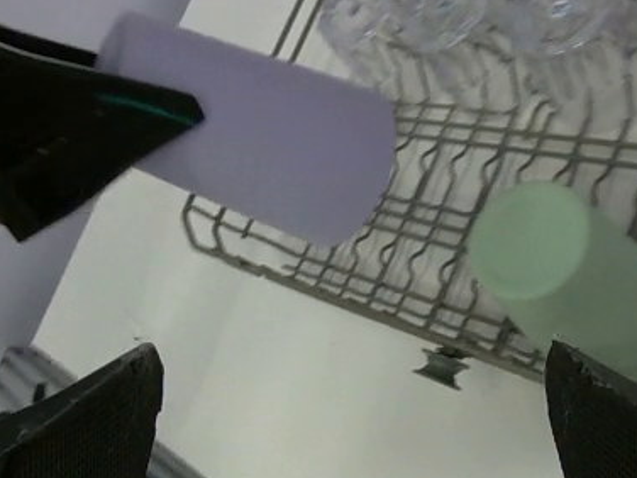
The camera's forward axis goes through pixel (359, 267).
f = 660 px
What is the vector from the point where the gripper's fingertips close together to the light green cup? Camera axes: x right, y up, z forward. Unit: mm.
(93, 16, 136)

